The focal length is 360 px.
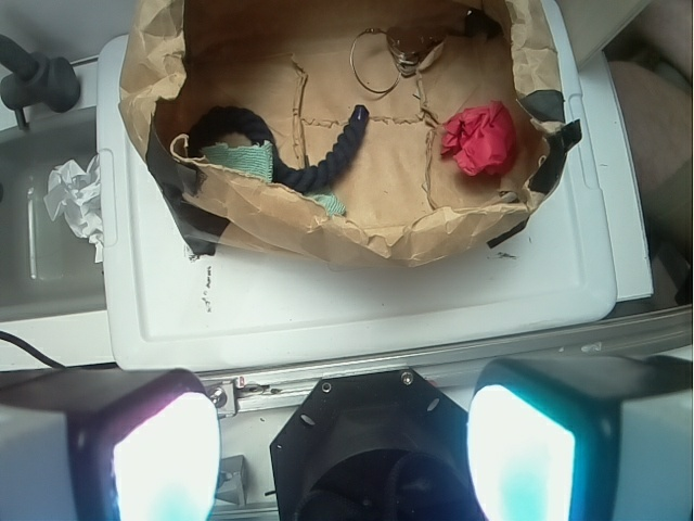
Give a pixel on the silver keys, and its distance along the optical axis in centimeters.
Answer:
(405,50), 28.7 centimeters

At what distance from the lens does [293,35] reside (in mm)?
291

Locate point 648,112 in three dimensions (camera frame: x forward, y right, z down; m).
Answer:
(0.289, 0.287, -0.138)

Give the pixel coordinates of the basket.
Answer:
[358,233]

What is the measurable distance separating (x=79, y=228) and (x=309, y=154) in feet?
0.693

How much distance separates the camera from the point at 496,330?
28.0cm

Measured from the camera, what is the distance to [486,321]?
0.280 meters

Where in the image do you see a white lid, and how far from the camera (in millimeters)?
[358,305], 282 millimeters

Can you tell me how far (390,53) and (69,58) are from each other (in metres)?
0.293

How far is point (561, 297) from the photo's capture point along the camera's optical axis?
28.0 cm

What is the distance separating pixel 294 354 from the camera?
0.919ft

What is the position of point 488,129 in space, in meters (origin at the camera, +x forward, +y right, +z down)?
(0.242, 0.110, -0.094)

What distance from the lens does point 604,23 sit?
23.9 centimetres

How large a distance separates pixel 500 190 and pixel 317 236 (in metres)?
0.174

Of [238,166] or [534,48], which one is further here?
[238,166]

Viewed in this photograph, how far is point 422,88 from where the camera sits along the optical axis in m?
0.290

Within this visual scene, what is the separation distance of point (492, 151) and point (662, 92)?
216mm

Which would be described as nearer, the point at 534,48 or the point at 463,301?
the point at 534,48

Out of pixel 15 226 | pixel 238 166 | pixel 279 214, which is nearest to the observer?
pixel 279 214

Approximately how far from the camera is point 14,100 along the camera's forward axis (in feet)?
0.910
